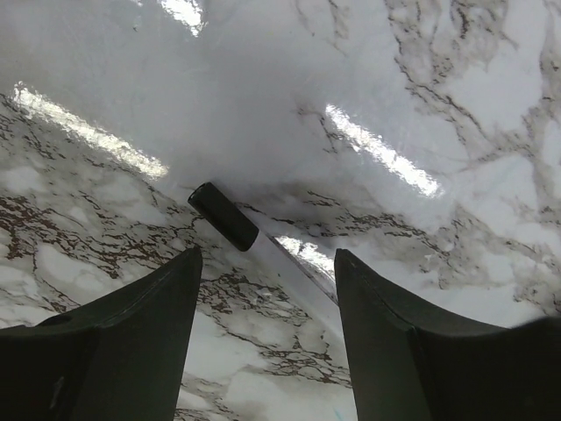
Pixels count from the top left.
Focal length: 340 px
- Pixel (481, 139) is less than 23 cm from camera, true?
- yes
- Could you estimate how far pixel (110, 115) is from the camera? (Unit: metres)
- The depth is 0.125 m.
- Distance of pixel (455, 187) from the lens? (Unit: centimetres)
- Roughly 14.9 cm.
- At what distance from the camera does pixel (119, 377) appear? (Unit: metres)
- Its depth is about 0.077 m.
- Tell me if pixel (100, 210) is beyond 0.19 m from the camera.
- no
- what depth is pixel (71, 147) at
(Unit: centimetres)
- Approximately 12.9 cm.
